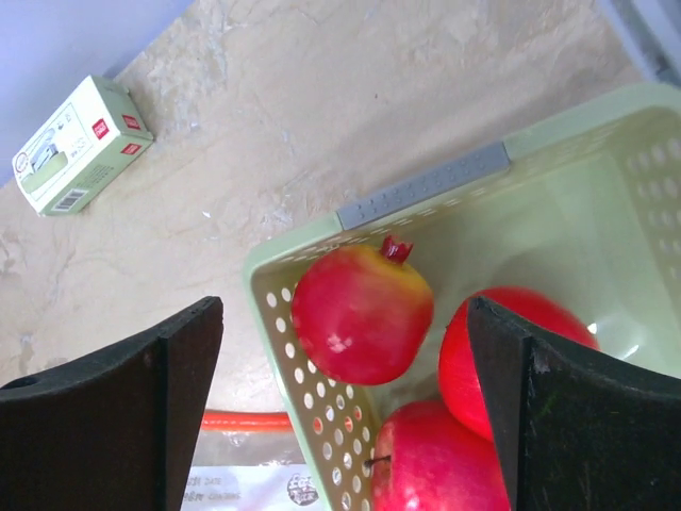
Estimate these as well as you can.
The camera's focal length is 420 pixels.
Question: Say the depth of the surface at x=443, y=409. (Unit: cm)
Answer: Somewhere near 22.4 centimeters.

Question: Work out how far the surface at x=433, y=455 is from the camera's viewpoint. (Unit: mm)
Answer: Approximately 207 millimeters.

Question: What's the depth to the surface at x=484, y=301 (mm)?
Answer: Looks like 136 millimeters.

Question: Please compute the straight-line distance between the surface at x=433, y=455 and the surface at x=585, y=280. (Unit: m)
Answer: I'd say 0.132 meters.

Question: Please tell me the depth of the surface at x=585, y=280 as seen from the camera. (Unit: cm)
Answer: The camera is 24.0 centimeters from the surface at x=585, y=280.

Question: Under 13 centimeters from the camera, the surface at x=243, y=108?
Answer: No

